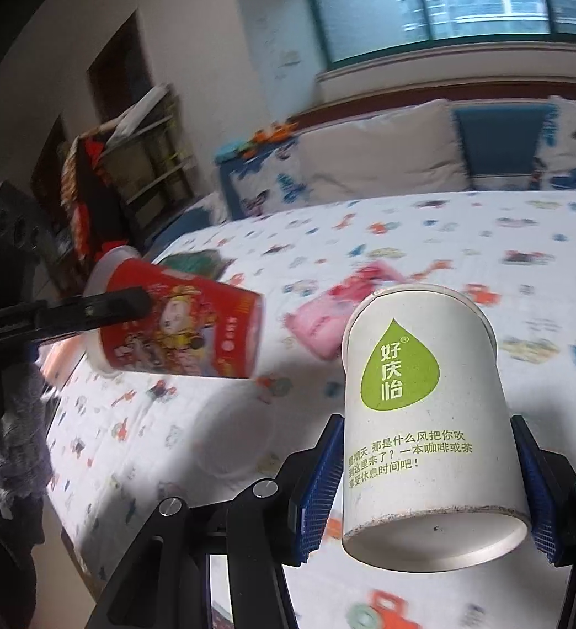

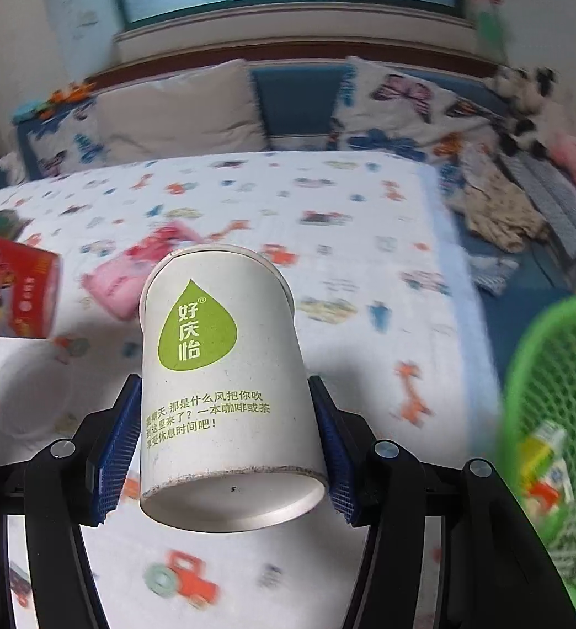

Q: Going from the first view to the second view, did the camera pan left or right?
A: right
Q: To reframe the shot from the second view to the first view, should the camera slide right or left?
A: left
